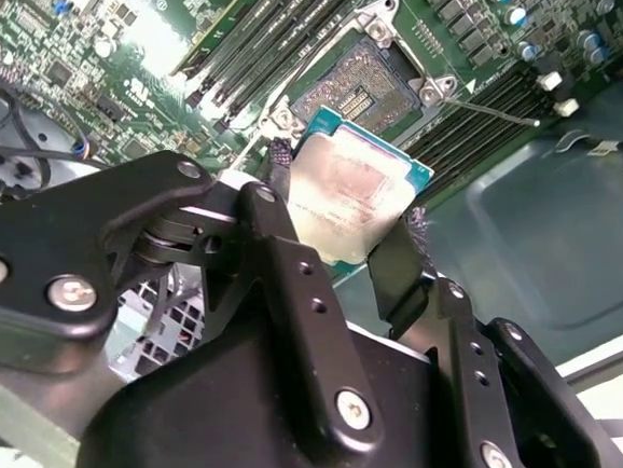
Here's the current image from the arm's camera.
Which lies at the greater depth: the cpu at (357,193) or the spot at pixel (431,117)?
The spot at pixel (431,117) is further away.
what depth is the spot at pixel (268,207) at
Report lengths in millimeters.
108 millimeters from the camera.
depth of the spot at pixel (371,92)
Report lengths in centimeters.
24.4 centimeters or so.
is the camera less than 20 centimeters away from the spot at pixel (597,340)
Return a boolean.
true
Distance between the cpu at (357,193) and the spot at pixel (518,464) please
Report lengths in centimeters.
Straight line: 9.2 centimeters.
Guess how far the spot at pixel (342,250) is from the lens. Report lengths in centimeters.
Maybe 15.8 centimeters.
